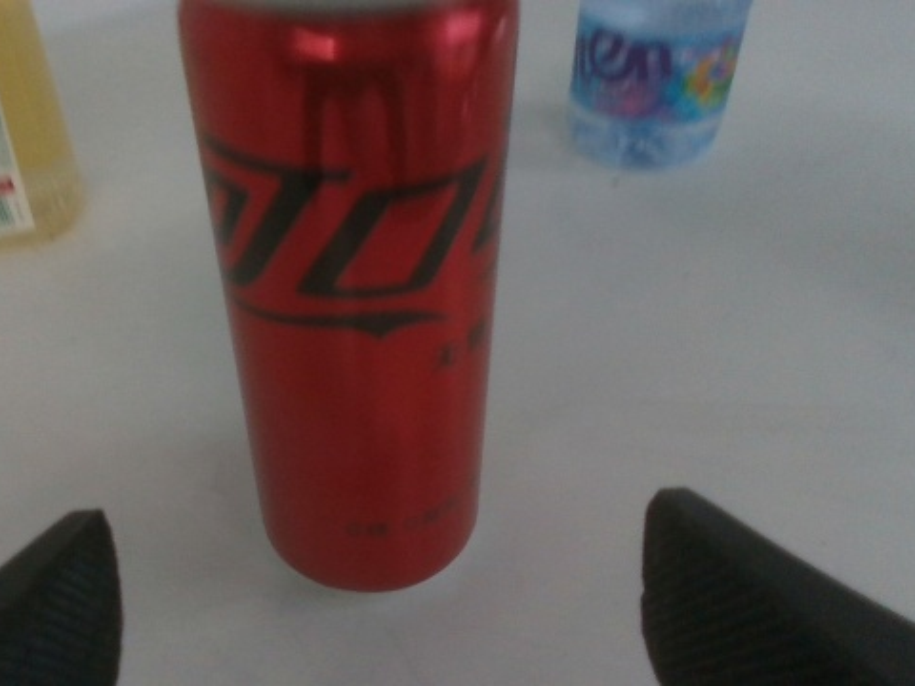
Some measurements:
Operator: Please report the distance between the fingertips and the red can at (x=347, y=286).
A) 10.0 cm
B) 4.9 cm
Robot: B
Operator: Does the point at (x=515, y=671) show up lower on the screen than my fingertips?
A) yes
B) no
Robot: A
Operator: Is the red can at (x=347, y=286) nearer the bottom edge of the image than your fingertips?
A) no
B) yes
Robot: A
